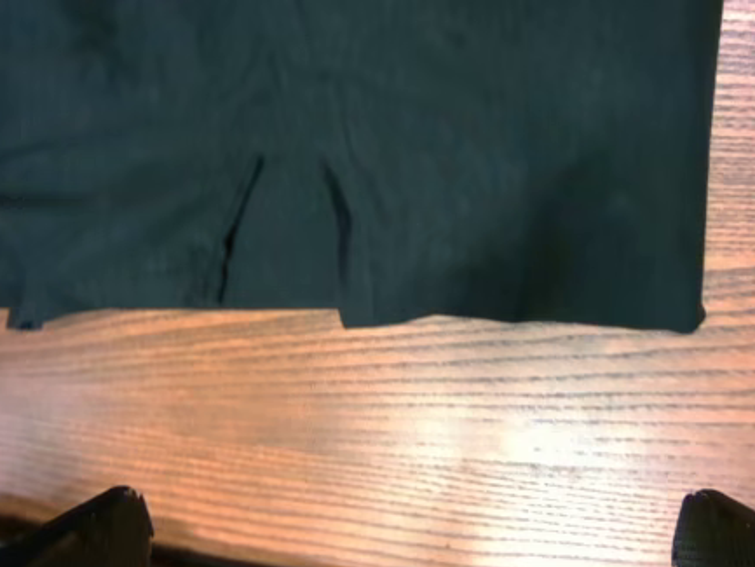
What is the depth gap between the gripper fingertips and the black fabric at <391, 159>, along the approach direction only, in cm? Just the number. 19.1
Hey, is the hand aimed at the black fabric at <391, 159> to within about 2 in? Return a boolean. true
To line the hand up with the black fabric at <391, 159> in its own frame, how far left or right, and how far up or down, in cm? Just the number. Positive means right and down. -1.1, -2.7
